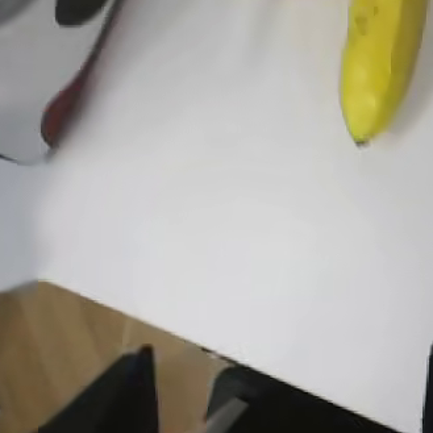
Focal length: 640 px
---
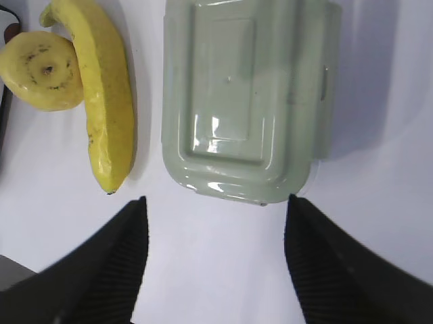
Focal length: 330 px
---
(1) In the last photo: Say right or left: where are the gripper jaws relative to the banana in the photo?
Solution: right
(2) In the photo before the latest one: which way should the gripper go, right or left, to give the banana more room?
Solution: left
